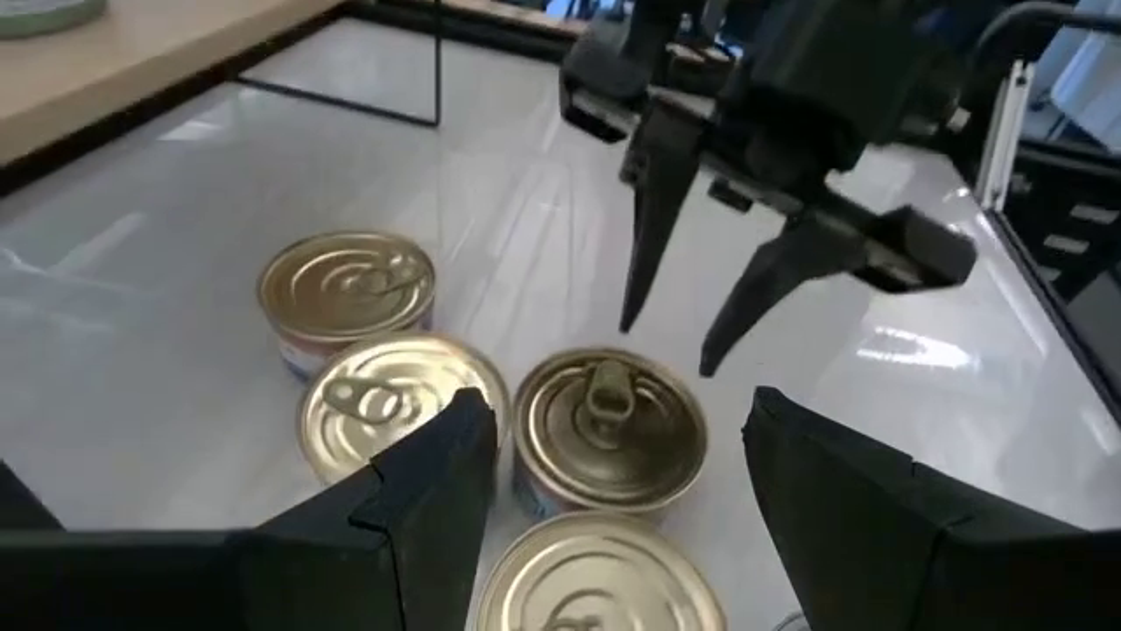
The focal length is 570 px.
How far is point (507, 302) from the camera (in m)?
0.36
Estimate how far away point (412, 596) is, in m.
0.07
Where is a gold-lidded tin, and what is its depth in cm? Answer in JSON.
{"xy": [589, 575], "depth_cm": 19.9}
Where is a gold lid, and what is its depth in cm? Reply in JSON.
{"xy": [391, 379], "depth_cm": 24.7}
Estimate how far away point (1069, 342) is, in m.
0.41
